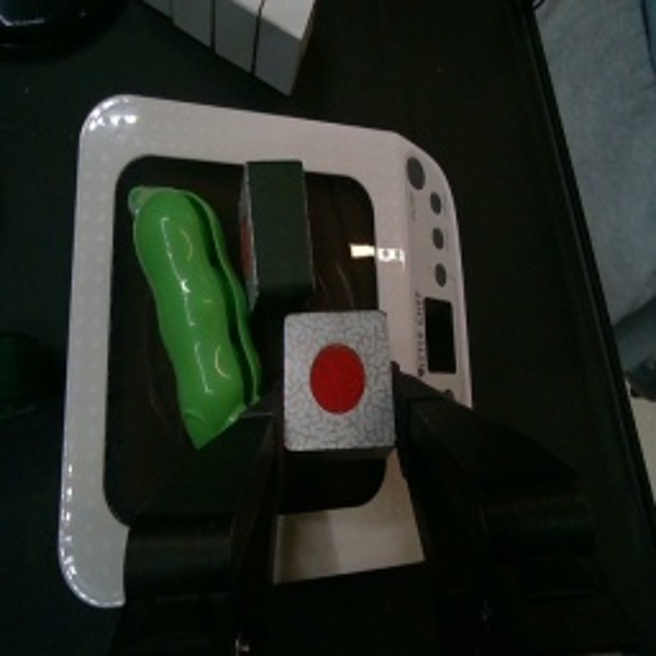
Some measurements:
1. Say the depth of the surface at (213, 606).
6.9 cm
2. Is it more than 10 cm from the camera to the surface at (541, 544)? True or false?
false
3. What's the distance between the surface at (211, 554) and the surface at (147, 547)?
1.1 cm
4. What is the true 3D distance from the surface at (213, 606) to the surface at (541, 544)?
5.9 cm
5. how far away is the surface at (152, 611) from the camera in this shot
6.9 cm
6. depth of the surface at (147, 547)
7.0 cm
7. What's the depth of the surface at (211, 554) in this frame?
6.9 cm
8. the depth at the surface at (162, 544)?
7.0 cm
